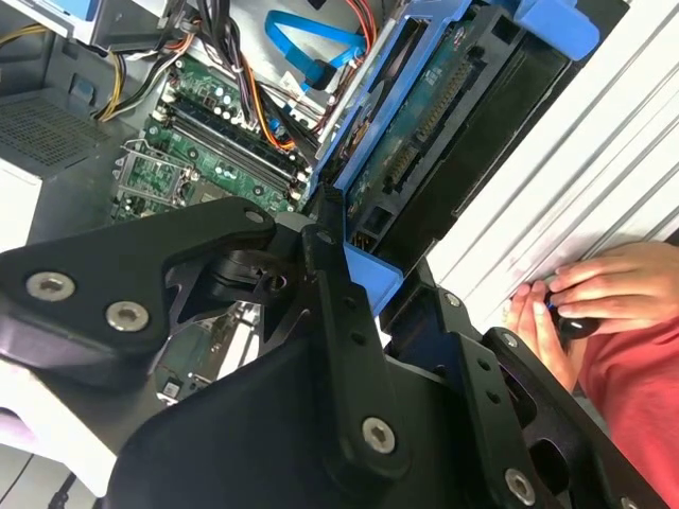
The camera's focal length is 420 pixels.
Relative to the camera, pixel x=274, y=298 is deeper than pixel x=272, y=386 by 42 mm.
Pixel x=416, y=380 has a depth from the camera of 90 mm.
The distance between the lens and pixel x=292, y=225 is 126 mm.
Along the camera's viewing axis, pixel x=38, y=383 is 63 mm out.
In this photo, of pixel x=354, y=295 and pixel x=282, y=64, the one closer to the camera is pixel x=354, y=295.
The distance from pixel x=292, y=225 to pixel x=282, y=64 is 328 mm.
